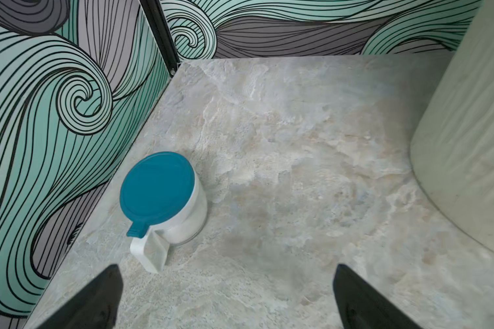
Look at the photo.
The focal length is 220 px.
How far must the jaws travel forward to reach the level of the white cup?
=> Approximately 120 millimetres.
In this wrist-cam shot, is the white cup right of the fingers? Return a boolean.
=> False
